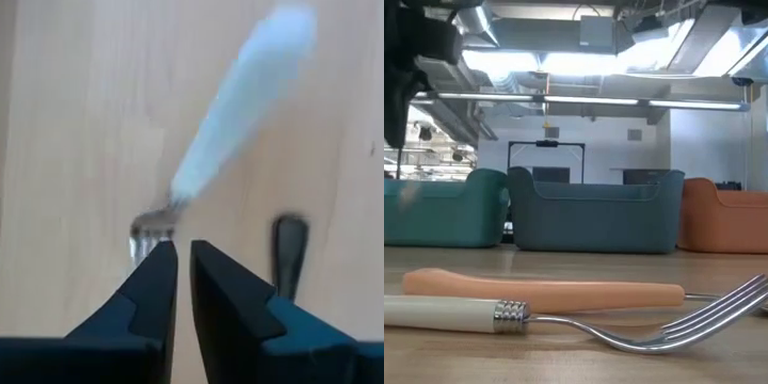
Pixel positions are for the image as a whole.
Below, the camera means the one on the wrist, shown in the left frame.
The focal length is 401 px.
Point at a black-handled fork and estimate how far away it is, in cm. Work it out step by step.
Pixel: (289, 247)
Opposite edges: (272, 256), (304, 256)
Size in the image = 304 - 272 = 32 px
Real size: about 1.7 cm
Depth = focal length * real size / size in the image = 401 * 1.7 / 32 = 21.3 cm
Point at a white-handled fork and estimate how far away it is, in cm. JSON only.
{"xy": [231, 108], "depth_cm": 21.1}
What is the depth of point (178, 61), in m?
0.213
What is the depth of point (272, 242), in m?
0.217
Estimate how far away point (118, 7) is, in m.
0.214
